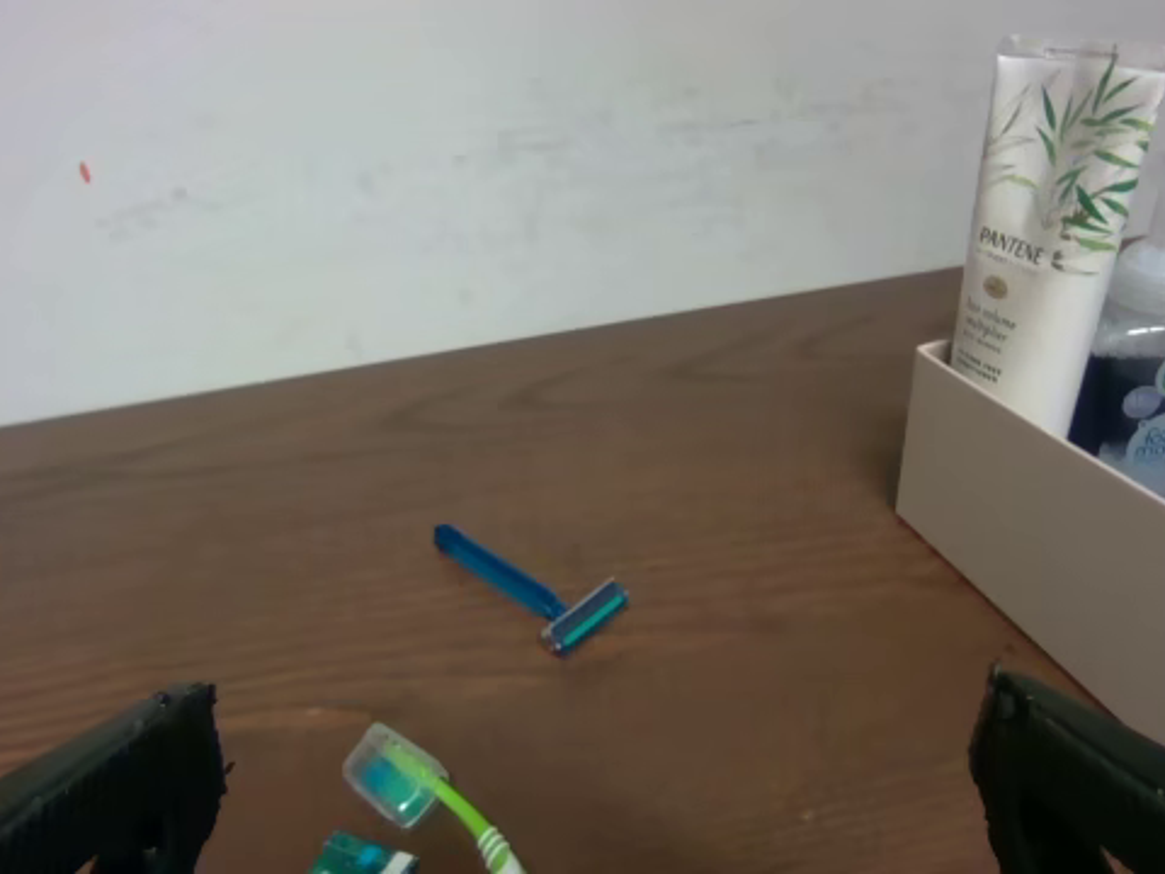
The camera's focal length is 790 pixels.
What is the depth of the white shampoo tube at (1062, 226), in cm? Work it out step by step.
True size ≈ 5.1 cm
Edges: (977, 202), (1117, 242)
Apparent size = √((1117 − 977)² + (242 − 202)²) = 146 px
Depth = focal length × true size ÷ apparent size = 790 × 5.1 ÷ 146 = 27.6 cm
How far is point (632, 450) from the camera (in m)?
0.47
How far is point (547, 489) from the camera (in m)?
0.44
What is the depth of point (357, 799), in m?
0.28
